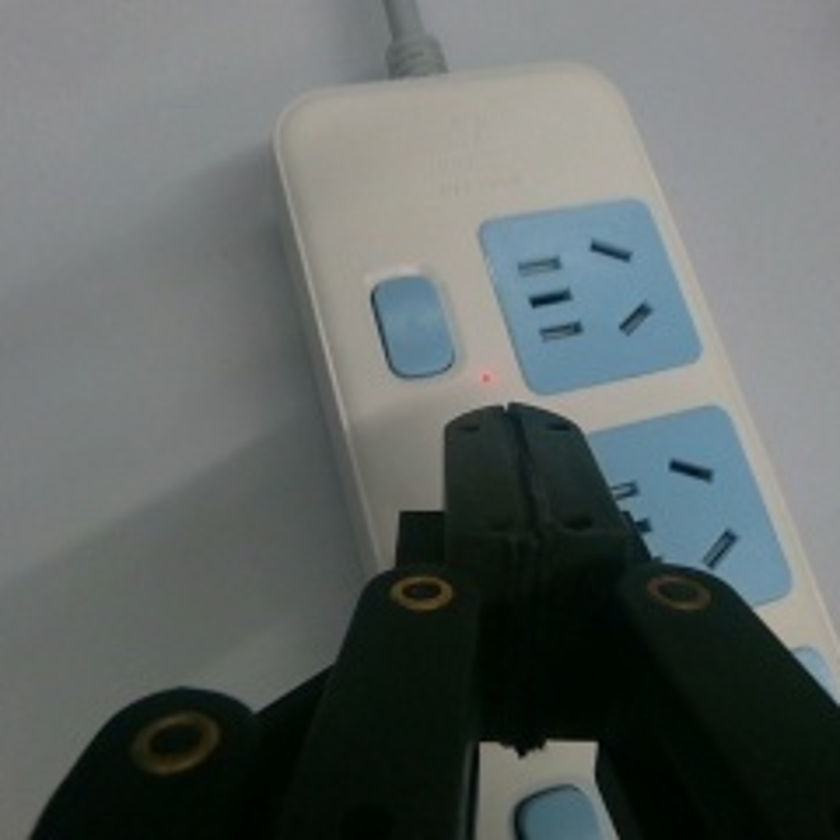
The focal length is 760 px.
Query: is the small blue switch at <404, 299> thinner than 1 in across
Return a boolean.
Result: true
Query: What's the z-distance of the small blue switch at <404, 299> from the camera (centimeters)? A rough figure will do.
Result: 13 cm
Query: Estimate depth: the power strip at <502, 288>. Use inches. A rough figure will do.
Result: 5 in
